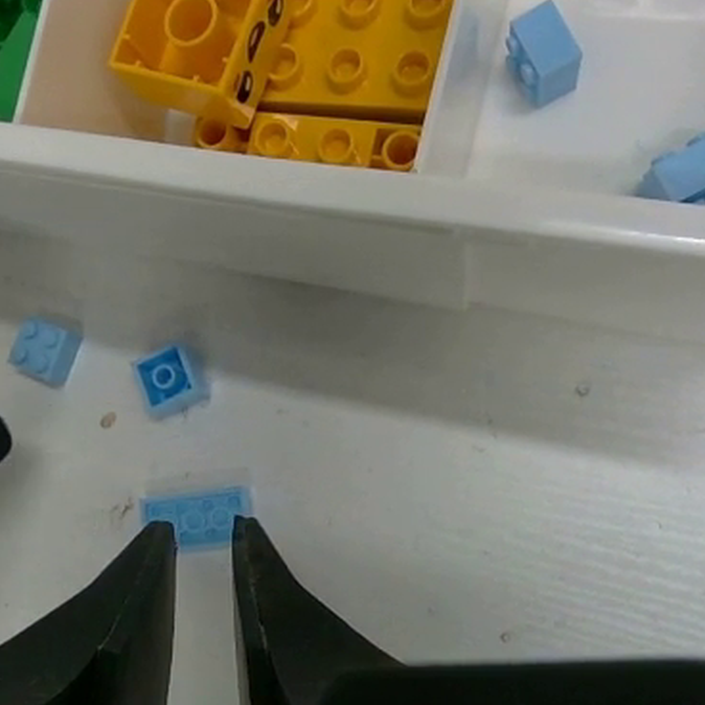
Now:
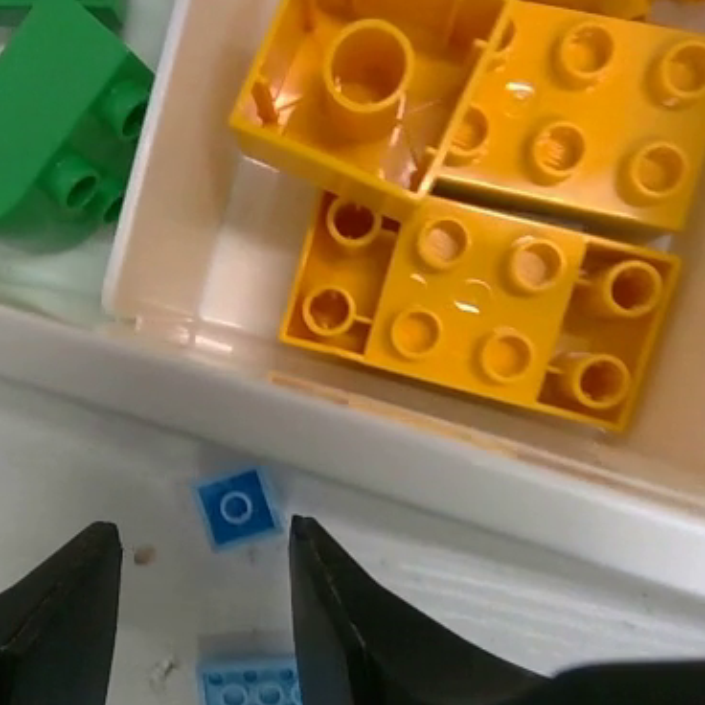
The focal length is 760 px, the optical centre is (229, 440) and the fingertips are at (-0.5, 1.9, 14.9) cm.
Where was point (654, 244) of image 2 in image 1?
[413, 120]
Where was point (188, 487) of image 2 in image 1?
[129, 364]
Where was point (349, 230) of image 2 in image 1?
[210, 139]
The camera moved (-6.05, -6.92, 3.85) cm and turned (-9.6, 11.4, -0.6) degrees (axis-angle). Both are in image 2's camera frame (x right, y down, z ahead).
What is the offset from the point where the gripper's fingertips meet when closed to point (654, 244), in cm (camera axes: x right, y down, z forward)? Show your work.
In image 1: (413, 120)
Lens distortion: small
With the camera's turn undone = (413, 120) rotated by (9.6, -11.4, 0.6) degrees = (271, -29)
Disparity in x = 271 − 654 = -383 px
Pixels from centre = 271 − 229 = 42 px
Depth = (focal length × move right − pixels from centre × move ahead) ÷ disparity = (760 × (-6.05) − 42 × 3.85) ÷ (-383) = (-4598 − 161.7) ÷ (-383) = -4759.7 ÷ (-383) = 12.4 cm
Right of the camera = (x − centre x) × depth ÷ focal length = (654 − 229) × 12.4 ÷ 760 = 6.9 cm
Down from the camera = (y − centre y) × depth ÷ focal length = (244 − 440) × 12.4 ÷ 760 = -3.2 cm
Offset = (right, down, depth) − fingertips = (6.9, -3.2, 12.4) − (-0.5, 1.9, 14.9) = (7.4, -5.1, -2.5) cm
Would closing now pinch that exact spot? no
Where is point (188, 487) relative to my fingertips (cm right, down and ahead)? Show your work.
In image 1: (129, 364)
Lens distortion: small
With the camera's turn undone = (129, 364) rotated by (9.6, -11.4, 0.6) degrees = (-36, 222)
Disparity in y = 222 − 487 = -265 px
Pixels from centre = 222 − 440 = -218 px
Depth = (focal length × move down − pixels from centre × move ahead) ÷ disparity = (760 × (-6.92) − (-218) × 3.85) ÷ (-265) = (-5259.2 − (-839.3)) ÷ (-265) = -4419.9 ÷ (-265) = 16.7 cm
Right of the camera = (x − centre x) × depth ÷ focal length = (188 − 229) × 16.7 ÷ 760 = -0.9 cm
Down from the camera = (y − centre y) × depth ÷ focal length = (487 − 440) × 16.7 ÷ 760 = 1.0 cm
Offset = (right, down, depth) − fingertips = (-0.9, 1.0, 16.7) − (-0.5, 1.9, 14.9) = (-0.4, -0.9, 1.8) cm
Would closing now pinch that exact spot? no
